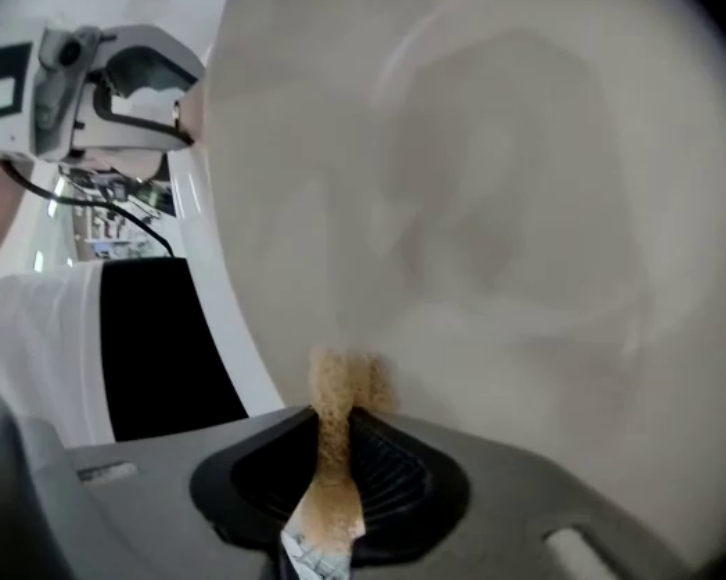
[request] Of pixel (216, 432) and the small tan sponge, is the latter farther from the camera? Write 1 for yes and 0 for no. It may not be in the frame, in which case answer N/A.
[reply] 1
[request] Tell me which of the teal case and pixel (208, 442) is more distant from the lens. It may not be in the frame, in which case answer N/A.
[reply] N/A
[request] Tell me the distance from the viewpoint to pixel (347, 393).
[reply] Estimated at 4 inches.
